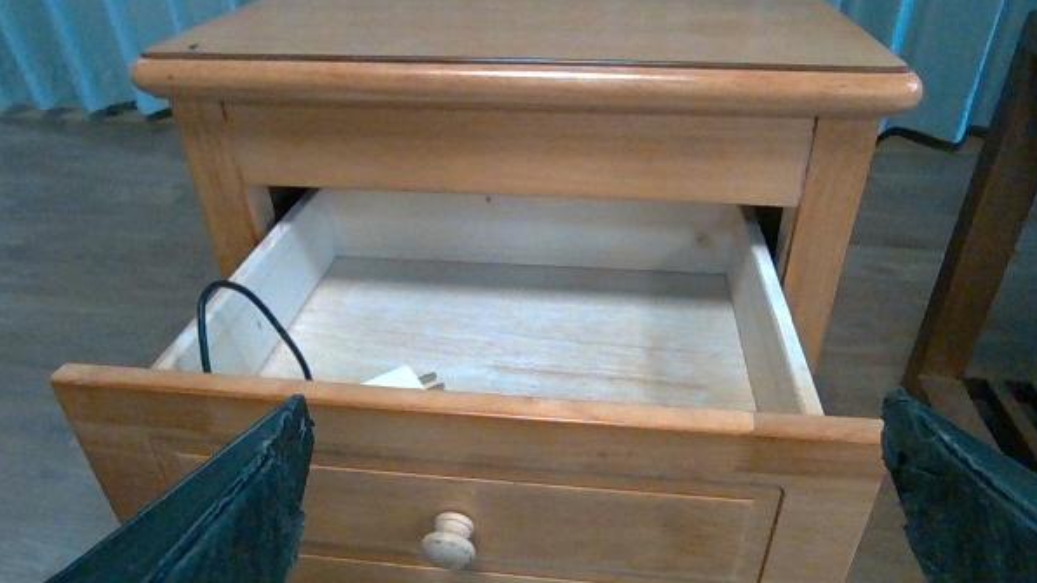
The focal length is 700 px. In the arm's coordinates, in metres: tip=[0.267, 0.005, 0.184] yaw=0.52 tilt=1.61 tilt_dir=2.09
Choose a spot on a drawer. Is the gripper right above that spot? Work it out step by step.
Drawer: pixel (493, 430)
Spot straight below the gripper: below the picture
Gap right in the picture ~ -0.028 m
Gap up in the picture ~ 0.147 m
Picture right, in the arm's axes = (cos(yaw), sin(yaw)) = (cos(0.52), sin(0.52)) = (0.868, 0.497)
Picture up, in the arm's axes = (-sin(yaw), cos(yaw)) = (-0.497, 0.868)
Move = gap right * picture right + gap up * picture up = -0.028 * (0.868, 0.497) + 0.147 * (-0.497, 0.868) = (-0.097, 0.114) m
New position = tip + move = (0.267, 0.005) + (-0.097, 0.114) = (0.170, 0.119) m
Distance to move = sqrt((-0.097)**2 + 0.114**2) = 0.150 m
Lined up (within 0.02 m)? 0.150 >= 0.02, so no
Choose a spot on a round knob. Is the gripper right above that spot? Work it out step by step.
Round knob: pixel (449, 538)
Spot straight below the gripper: below the picture
Gap right in the picture ~ -0.050 m
Gap up in the picture ~ 0.137 m
Picture right, in the arm's axes = (cos(yaw), sin(yaw)) = (cos(0.52), sin(0.52)) = (0.868, 0.497)
Picture up, in the arm's axes = (-sin(yaw), cos(yaw)) = (-0.497, 0.868)
Move = gap right * picture right + gap up * picture up = -0.050 * (0.868, 0.497) + 0.137 * (-0.497, 0.868) = (-0.111, 0.094) m
New position = tip + move = (0.267, 0.005) + (-0.111, 0.094) = (0.156, 0.099) m
Distance to move = sqrt((-0.111)**2 + 0.094**2) = 0.145 m
Lined up (within 0.02 m)? 0.145 >= 0.02, so no
